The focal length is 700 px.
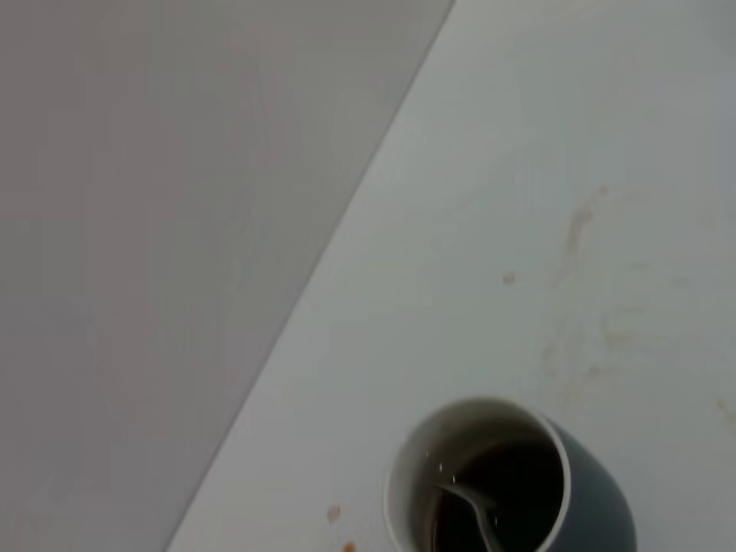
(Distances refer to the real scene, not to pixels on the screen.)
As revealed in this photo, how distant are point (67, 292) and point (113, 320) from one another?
0.035 meters

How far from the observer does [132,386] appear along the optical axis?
43.6cm

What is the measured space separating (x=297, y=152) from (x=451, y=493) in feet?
0.972

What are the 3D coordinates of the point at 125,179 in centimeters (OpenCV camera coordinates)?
(-13.9, -5.9, 41.7)

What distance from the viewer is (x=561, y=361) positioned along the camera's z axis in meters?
0.394

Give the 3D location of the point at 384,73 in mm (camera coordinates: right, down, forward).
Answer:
(21, -181, 616)

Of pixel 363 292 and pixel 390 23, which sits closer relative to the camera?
pixel 363 292

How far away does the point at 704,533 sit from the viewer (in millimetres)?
308

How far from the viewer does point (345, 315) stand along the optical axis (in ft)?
1.676

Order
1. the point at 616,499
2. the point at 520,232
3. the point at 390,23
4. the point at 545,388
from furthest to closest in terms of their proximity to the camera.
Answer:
the point at 390,23 → the point at 520,232 → the point at 545,388 → the point at 616,499

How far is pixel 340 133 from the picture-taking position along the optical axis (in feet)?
1.885

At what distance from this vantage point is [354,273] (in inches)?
20.99

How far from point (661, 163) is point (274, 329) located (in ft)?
0.952

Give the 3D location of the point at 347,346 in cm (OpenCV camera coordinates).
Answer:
(-0.9, 4.8, 49.0)

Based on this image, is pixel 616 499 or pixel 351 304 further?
pixel 351 304

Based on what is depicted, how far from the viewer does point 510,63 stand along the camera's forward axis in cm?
58.7

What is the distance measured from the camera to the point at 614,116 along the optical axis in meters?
0.486

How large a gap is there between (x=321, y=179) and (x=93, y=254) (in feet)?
0.679

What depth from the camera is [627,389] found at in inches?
14.37

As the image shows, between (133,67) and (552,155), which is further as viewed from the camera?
(552,155)

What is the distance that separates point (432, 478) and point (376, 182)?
31.4 centimetres

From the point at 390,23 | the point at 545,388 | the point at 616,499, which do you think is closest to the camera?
the point at 616,499

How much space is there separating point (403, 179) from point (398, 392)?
198 mm
